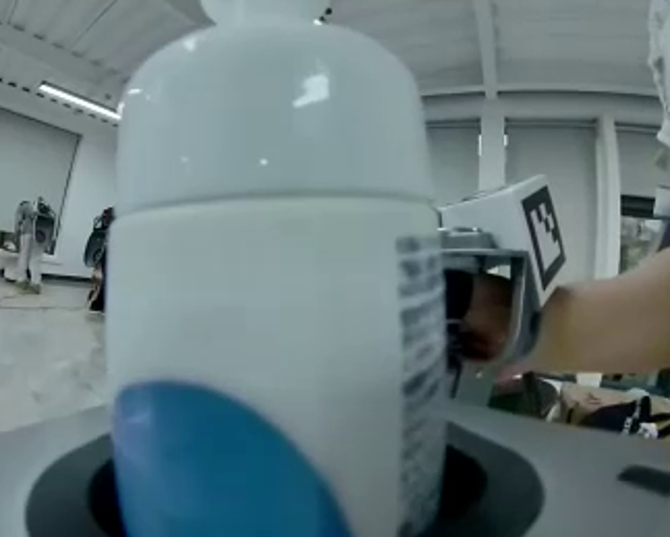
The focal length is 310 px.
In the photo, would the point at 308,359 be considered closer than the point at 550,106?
Yes

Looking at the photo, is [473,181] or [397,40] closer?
[397,40]

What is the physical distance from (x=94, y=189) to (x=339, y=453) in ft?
19.707

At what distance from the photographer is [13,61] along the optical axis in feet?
7.024

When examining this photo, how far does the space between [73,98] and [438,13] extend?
12.808 ft

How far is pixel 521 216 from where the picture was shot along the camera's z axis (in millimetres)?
158

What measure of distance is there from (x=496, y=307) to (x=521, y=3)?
2476mm

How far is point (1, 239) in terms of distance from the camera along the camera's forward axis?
10.384 feet

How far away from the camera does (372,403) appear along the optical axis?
4.6 cm

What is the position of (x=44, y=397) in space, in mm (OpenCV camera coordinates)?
(-1627, 802, 1293)

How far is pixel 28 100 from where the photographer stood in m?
2.983

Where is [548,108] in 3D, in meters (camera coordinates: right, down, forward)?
(1.840, -1.277, 2.245)

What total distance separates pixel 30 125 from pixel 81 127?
87.0 centimetres

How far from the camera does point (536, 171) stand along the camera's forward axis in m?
2.454

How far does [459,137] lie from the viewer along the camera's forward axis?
2779 mm

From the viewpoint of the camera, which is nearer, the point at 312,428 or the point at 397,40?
the point at 312,428

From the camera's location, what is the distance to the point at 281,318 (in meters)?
0.041

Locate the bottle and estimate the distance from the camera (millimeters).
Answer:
(268, 268), 40 millimeters
